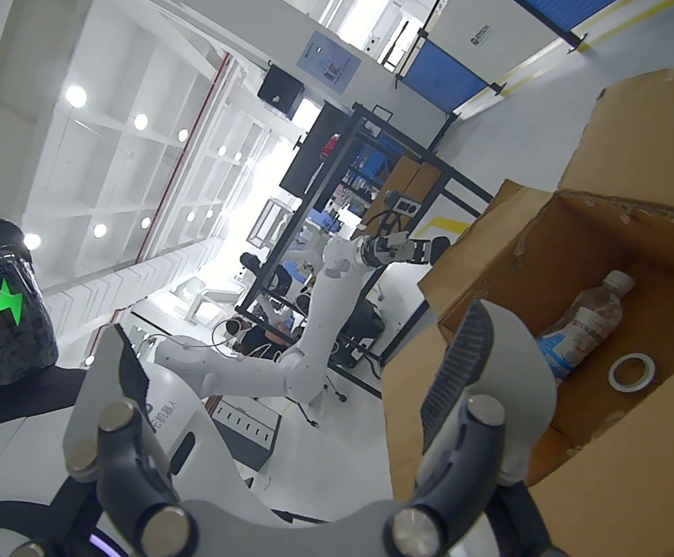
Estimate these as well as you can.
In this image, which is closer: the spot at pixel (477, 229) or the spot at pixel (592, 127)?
The spot at pixel (592, 127)
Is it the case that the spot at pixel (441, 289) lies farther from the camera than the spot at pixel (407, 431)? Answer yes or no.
Yes
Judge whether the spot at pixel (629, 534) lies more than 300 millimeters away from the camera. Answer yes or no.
No
